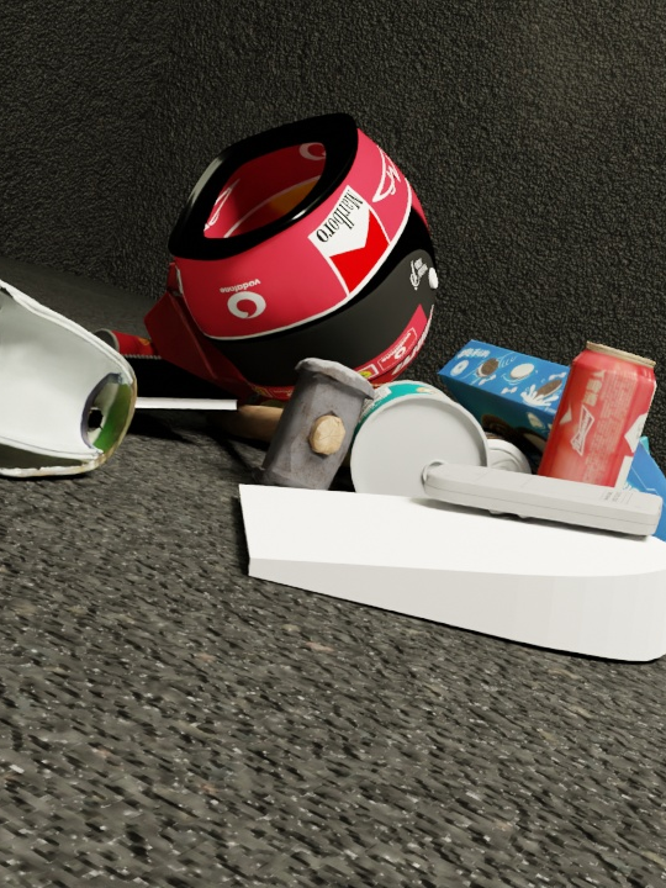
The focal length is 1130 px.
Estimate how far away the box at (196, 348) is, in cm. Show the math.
Edge pixels: (168, 268), (287, 398)
True size ≈ 18.3 cm
Size in the image = √((287 − 168)² + (398 − 268)²) = 176 px
Distance from the camera = focal length × true size / size in the image = 1130 × 18.3 / 176 = 117.5 cm
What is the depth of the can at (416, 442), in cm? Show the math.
Edge pixels: (352, 441), (486, 441)
True size ≈ 10.3 cm
Size in the image = 486 − 352 = 134 px
Distance from the camera = focal length × true size / size in the image = 1130 × 10.3 / 134 = 86.9 cm
